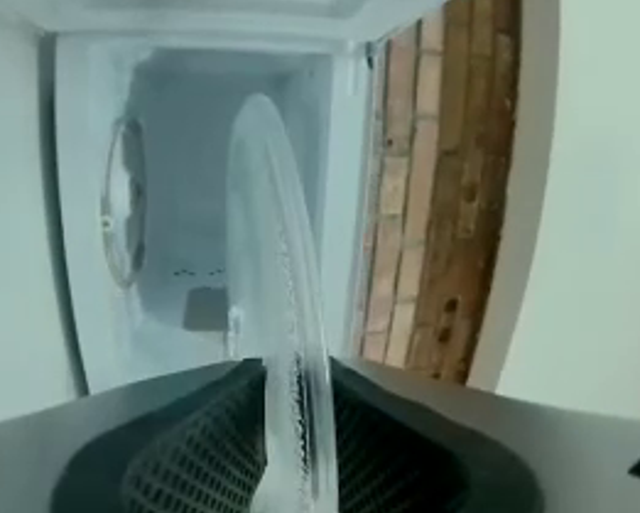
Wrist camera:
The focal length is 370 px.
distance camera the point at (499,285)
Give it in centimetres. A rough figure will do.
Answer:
69
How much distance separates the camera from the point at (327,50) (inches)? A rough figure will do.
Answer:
9
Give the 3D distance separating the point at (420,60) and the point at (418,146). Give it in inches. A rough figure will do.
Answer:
6
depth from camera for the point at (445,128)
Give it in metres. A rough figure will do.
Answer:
0.65
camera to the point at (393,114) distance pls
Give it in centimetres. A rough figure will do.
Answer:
61
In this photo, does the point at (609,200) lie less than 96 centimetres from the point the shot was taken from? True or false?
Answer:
true
